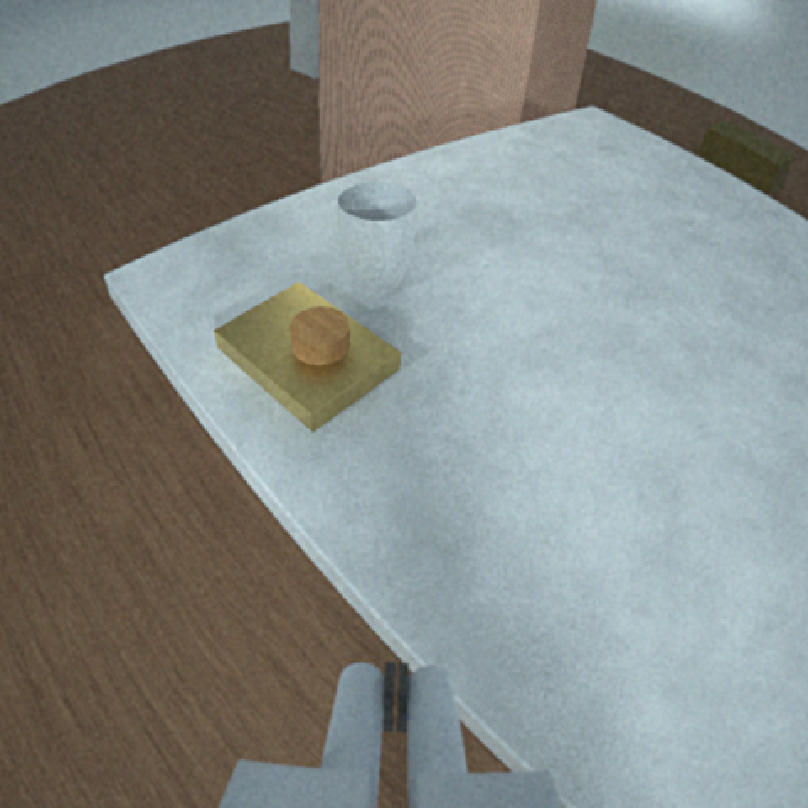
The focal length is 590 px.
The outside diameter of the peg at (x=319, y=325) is 0.042 m.
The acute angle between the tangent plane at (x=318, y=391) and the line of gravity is 90°.
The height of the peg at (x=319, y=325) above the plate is 0.018 m.
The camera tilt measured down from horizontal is 49°.
